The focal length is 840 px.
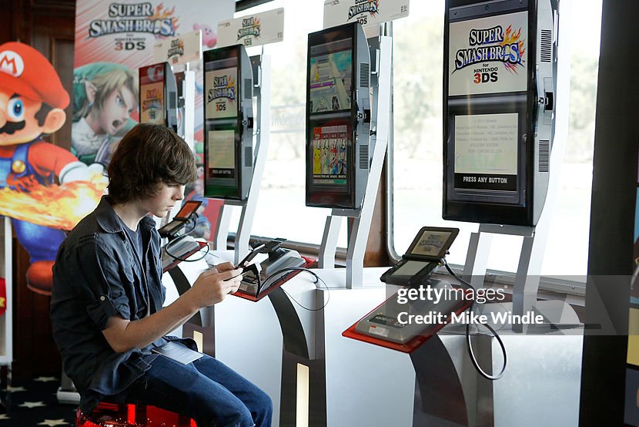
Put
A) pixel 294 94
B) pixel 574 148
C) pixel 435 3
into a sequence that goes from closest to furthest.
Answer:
1. pixel 574 148
2. pixel 435 3
3. pixel 294 94

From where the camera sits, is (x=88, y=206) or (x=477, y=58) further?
(x=88, y=206)

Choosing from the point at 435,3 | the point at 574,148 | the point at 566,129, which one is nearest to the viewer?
the point at 566,129

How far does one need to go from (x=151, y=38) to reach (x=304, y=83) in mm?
1162

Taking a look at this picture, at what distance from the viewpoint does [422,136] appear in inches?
161

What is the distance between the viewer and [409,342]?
225cm

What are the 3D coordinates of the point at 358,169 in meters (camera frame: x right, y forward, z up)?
(0.14, 3.11, 0.16)

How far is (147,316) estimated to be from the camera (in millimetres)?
2480

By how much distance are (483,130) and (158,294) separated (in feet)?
3.78

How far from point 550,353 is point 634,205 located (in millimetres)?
536

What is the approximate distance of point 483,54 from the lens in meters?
2.44

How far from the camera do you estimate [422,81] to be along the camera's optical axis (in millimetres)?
4065

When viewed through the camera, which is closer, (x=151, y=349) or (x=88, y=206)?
(x=151, y=349)

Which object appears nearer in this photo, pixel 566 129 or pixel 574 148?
pixel 566 129

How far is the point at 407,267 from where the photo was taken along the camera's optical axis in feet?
7.90

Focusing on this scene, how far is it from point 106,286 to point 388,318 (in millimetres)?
809

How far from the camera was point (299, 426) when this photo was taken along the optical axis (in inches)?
127

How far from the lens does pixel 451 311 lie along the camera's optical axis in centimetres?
224

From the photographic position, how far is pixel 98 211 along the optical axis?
2.52 metres

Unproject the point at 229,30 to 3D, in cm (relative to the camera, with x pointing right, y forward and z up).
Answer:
(-47, 434, 95)

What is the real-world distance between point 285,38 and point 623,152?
10.8 feet

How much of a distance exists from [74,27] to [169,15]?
1102mm

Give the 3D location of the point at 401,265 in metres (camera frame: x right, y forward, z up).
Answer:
(0.24, 2.45, -0.15)
